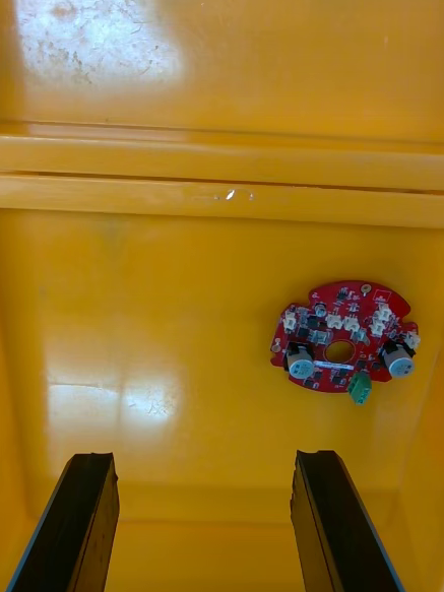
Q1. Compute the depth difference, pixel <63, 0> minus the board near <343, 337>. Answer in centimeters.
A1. Approximately -7.1 cm

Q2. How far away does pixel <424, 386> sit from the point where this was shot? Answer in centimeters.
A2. Approximately 29.3 cm

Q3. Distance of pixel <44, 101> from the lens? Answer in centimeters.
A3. Approximately 21.2 cm

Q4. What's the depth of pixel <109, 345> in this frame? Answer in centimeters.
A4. Approximately 27.1 cm

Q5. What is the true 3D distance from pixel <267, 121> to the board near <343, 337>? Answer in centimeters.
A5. Approximately 14.3 cm

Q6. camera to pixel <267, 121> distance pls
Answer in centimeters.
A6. Approximately 22.0 cm

